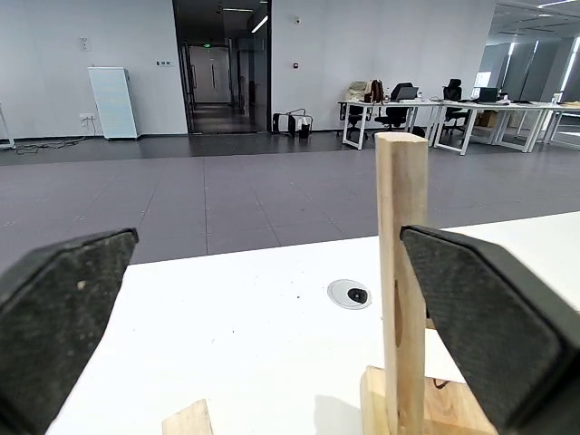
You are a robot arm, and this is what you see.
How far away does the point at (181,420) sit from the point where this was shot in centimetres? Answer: 23.1
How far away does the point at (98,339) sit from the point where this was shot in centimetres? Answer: 7.8
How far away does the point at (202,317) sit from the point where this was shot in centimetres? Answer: 34.9
